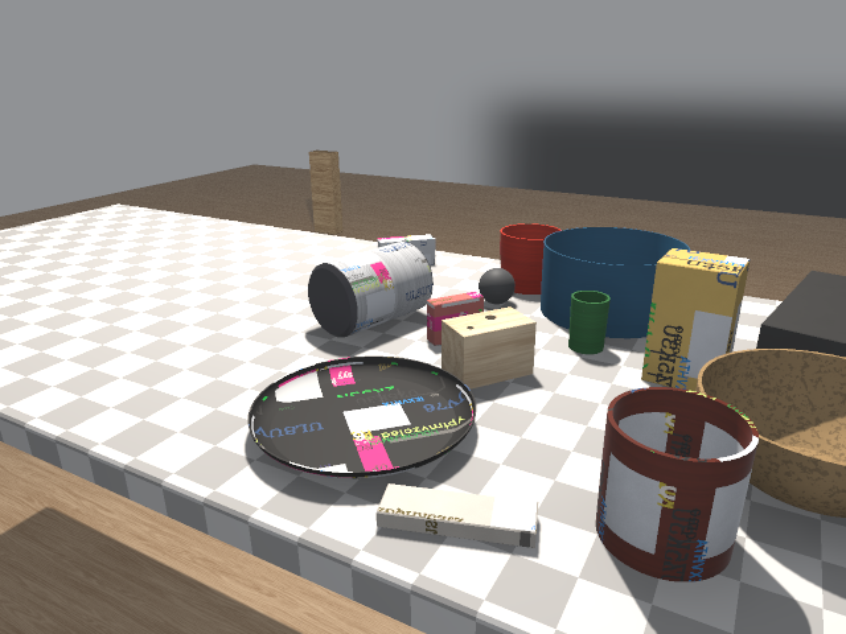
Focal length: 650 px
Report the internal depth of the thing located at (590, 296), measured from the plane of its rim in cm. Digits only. 4.6
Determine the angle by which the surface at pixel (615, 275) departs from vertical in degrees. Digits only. 0
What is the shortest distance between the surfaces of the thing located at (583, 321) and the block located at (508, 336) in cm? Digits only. 5.8
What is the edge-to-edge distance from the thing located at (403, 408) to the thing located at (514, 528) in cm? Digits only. 0.7
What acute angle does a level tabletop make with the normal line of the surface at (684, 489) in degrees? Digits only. 0
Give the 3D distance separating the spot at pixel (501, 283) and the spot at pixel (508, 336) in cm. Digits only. 16.5
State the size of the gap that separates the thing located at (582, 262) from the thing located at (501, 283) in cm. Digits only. 2.8
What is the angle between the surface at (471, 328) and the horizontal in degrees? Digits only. 1
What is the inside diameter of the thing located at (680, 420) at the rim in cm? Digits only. 6.9
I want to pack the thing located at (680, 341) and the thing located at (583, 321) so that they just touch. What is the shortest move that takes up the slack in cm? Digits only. 4.5
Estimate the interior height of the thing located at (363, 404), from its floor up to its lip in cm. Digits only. 1.3
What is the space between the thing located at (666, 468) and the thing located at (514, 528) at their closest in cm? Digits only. 3.3
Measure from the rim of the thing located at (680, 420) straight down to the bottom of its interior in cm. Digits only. 7.0
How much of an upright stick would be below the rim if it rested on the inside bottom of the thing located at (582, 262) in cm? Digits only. 6.6
